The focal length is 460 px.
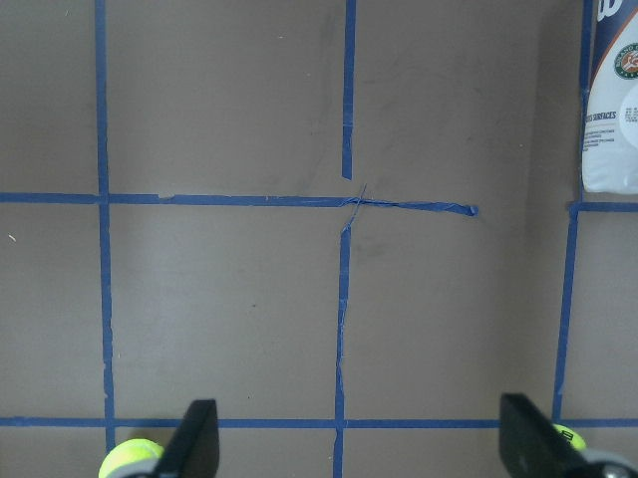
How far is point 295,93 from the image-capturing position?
45.5cm

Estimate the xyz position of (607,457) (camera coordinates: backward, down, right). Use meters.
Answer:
(-0.512, 0.242, 0.320)

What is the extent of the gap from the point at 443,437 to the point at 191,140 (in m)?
0.41

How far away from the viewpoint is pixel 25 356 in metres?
0.48

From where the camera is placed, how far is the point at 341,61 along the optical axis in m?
0.45

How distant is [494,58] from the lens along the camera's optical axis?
0.46 m

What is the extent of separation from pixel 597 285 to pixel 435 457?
0.25m

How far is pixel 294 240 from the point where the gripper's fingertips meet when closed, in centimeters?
32.0

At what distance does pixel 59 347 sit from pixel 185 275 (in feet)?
0.50

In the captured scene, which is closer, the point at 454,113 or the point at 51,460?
the point at 454,113

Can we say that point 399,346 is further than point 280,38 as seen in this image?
Yes

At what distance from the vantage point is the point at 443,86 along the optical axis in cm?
45.9

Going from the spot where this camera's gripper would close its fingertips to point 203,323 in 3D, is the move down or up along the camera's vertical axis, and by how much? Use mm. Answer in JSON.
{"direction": "down", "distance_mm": 28}

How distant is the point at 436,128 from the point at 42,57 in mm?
390

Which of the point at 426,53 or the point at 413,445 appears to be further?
the point at 413,445

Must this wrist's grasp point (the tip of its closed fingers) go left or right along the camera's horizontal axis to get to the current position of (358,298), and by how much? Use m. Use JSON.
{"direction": "right", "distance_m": 0.028}

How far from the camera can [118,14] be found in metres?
0.44

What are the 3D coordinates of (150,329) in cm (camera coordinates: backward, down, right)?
(-47.9, 9.2, -17.6)

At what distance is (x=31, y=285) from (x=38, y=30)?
25.0 cm

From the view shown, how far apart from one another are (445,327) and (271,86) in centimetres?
30.4

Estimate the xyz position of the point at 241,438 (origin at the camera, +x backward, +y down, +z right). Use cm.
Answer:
(-49.6, 21.3, -8.4)

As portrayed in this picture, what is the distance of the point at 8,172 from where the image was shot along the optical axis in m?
0.46

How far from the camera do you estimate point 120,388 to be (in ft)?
1.59

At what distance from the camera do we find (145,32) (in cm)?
44.4

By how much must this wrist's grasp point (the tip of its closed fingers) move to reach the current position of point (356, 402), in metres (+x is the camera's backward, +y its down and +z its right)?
(-0.335, 0.116, 0.027)
